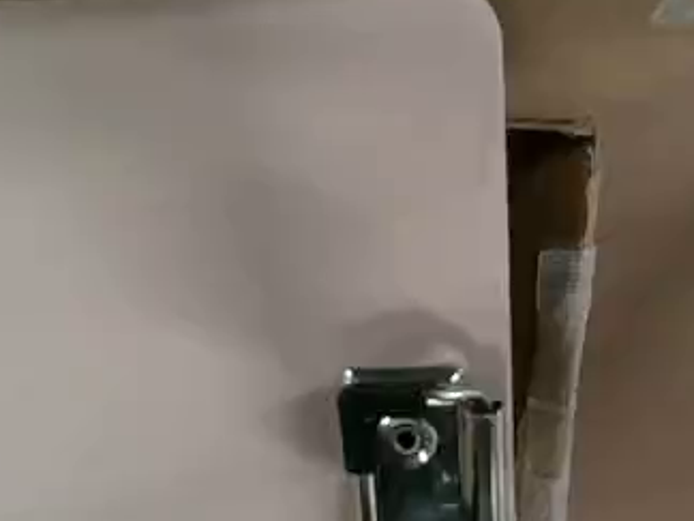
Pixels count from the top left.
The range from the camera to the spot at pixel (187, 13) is 139 mm.
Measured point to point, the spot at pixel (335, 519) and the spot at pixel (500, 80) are 82 mm apart.
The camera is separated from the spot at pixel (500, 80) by 134 mm.
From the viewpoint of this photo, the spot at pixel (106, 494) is 152 mm away.
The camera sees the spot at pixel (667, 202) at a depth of 448 mm.
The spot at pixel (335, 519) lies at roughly 150 mm from the camera.
